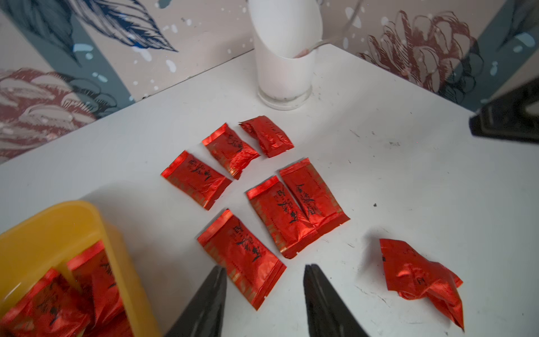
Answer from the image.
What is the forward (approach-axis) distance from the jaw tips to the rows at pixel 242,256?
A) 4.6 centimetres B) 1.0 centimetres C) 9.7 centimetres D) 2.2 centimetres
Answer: C
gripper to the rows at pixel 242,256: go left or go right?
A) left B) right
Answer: A
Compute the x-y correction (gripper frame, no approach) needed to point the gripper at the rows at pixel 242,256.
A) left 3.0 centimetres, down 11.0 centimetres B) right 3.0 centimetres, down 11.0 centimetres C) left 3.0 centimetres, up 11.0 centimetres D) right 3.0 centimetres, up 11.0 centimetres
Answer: A
